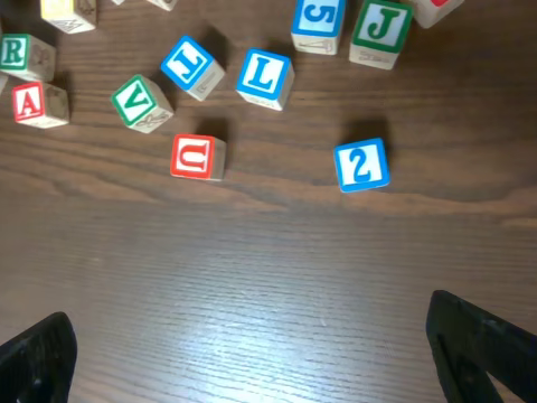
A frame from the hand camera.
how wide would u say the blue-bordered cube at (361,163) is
30 millimetres
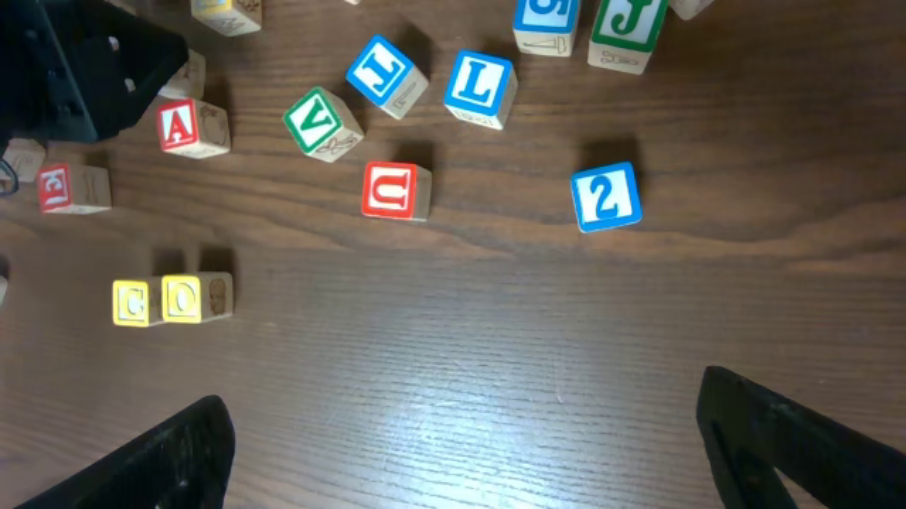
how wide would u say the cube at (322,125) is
36 millimetres
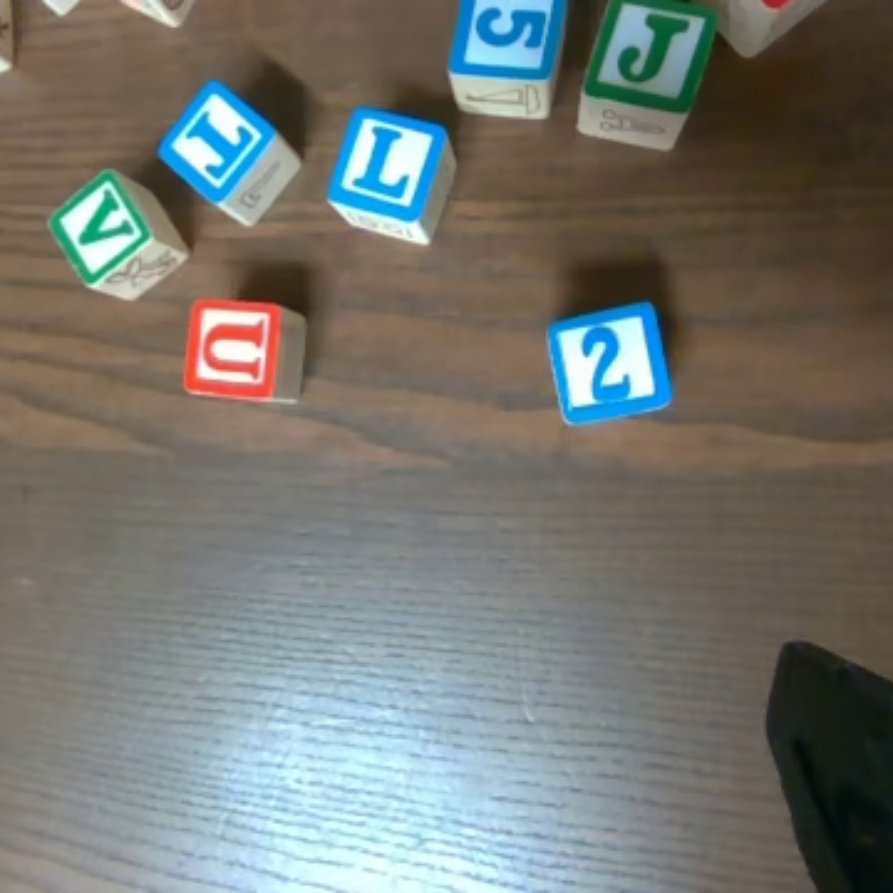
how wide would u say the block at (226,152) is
39 millimetres
